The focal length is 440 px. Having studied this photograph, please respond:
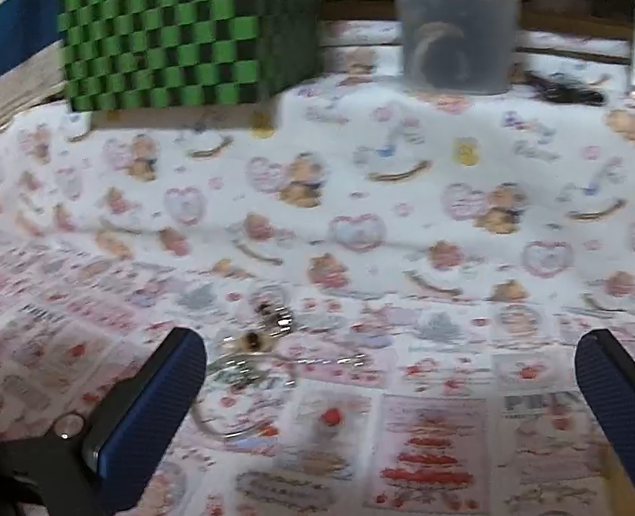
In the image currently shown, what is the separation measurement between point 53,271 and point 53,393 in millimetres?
168

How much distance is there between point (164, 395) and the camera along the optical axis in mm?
87

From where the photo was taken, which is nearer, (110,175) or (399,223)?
(399,223)

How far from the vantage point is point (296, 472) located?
185 millimetres

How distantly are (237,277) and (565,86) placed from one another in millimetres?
274

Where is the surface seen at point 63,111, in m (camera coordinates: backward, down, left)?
(-0.324, -0.118, 0.230)

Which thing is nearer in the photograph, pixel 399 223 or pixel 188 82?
pixel 188 82

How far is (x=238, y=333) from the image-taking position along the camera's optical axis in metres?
0.283

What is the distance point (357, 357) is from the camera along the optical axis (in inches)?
10.03

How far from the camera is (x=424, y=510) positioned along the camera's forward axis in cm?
16.1

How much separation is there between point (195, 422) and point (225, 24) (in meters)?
0.219

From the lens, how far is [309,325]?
0.934 ft

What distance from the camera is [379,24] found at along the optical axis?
0.321m

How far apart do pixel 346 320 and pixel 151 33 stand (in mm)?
226

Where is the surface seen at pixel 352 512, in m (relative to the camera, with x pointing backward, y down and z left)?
(-0.164, 0.109, -0.010)

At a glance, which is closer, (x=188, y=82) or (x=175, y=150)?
(x=188, y=82)

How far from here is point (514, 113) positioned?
22.6 cm

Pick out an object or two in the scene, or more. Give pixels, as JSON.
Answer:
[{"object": "silver bangle", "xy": [235, 409]}, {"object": "clear tub", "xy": [460, 13]}]
